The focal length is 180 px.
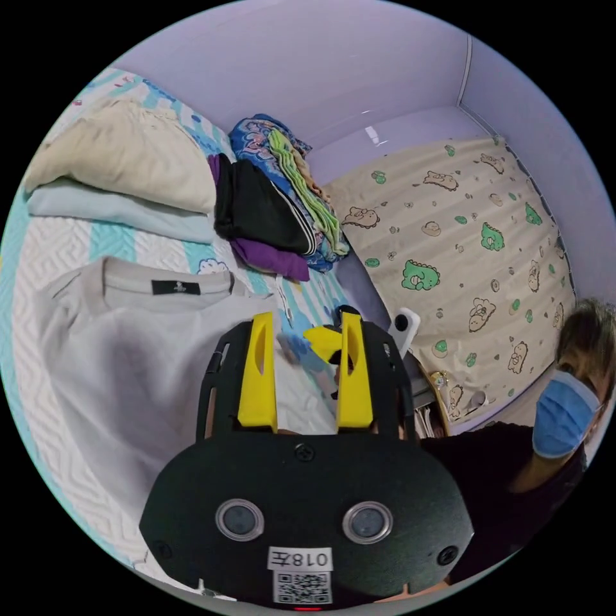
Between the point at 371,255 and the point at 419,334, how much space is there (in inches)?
24.00

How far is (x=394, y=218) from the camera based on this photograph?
1043mm

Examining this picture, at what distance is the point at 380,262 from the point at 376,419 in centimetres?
115.7

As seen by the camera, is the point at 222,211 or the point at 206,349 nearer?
the point at 206,349

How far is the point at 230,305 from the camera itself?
27.9 centimetres

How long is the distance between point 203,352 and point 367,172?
1.510 meters

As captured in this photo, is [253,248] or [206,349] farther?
[253,248]

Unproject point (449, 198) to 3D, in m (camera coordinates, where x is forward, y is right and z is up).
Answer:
(0.886, 0.981, 0.813)

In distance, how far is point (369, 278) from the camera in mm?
1195

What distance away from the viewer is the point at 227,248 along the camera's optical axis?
34.6 centimetres

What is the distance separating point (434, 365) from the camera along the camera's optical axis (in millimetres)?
1056

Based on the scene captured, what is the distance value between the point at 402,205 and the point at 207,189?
1248mm

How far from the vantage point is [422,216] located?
976mm

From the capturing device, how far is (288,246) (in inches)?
19.05

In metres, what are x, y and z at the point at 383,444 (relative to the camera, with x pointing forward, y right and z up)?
(0.047, 0.024, -0.043)

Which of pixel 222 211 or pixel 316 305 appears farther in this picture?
pixel 316 305

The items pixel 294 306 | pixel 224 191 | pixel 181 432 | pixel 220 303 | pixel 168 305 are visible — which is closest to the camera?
pixel 181 432

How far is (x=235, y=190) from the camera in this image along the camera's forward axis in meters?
0.347

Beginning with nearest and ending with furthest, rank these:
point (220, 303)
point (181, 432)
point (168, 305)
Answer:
point (181, 432) < point (168, 305) < point (220, 303)

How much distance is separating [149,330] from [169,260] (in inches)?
4.68

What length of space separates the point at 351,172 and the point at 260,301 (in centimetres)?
134.4

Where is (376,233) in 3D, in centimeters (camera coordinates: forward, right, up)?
(108.9, 44.4, 53.4)

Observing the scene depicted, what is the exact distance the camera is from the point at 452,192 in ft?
2.861
